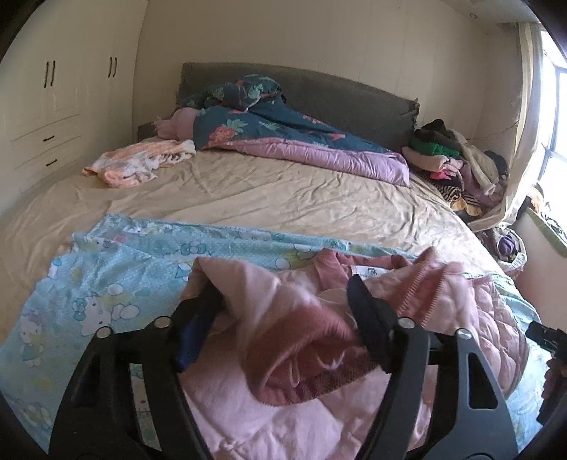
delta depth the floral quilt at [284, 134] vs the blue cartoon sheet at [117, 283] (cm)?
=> 73.4
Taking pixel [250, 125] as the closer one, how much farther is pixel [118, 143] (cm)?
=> 73.8
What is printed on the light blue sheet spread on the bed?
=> It has small cartoon animal figures printed on it.
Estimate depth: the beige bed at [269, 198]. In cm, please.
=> 65.8
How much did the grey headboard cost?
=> The photo can't show what the headboard cost.
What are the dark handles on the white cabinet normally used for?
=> They are used for pulling the doors and drawers open.
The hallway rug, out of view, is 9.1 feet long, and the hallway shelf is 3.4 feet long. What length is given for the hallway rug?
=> 9.1 feet
